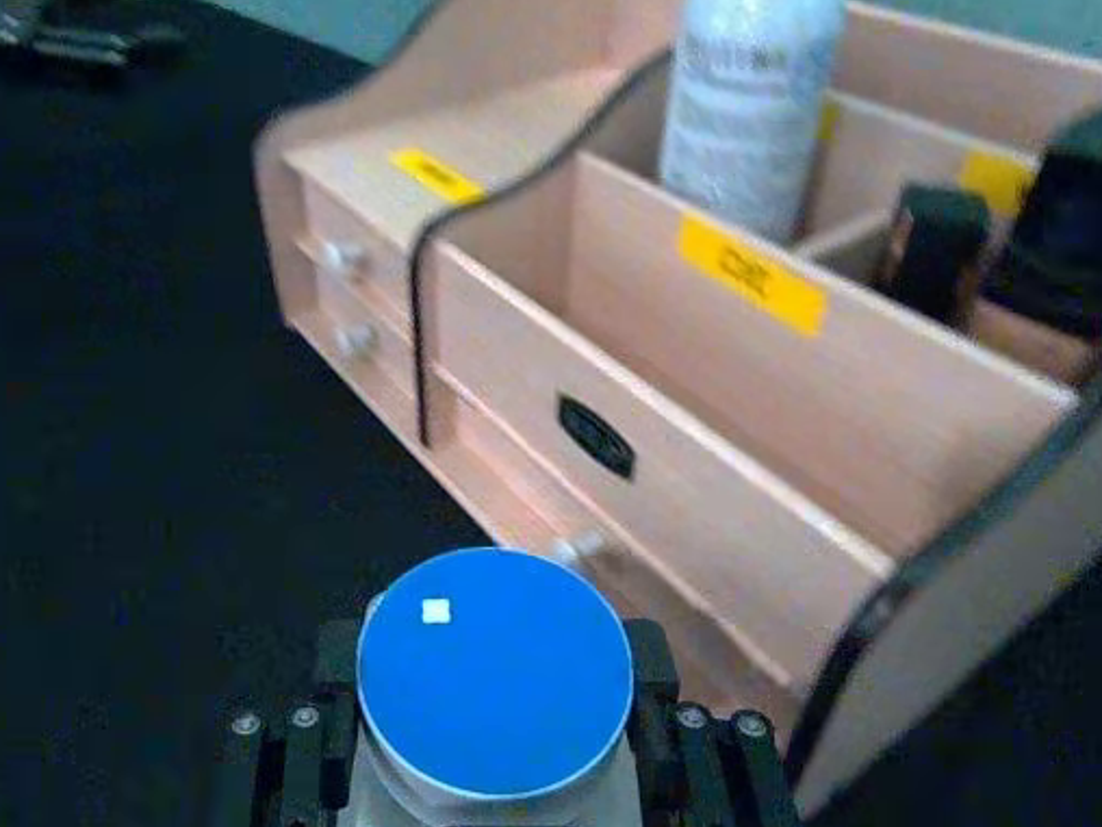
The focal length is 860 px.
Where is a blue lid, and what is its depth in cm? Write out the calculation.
Pixel: (493, 658)
Edges: (359, 673), (632, 673)
Apparent size = 632 - 359 = 273 px
Physical size: about 4.5 cm
Distance from the camera = focal length * physical size / apparent size = 860 * 4.5 / 273 = 14.2 cm
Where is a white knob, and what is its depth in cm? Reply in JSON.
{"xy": [343, 257], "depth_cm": 31.7}
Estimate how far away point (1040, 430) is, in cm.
18.3
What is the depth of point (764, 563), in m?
0.188
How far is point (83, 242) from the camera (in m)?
0.464
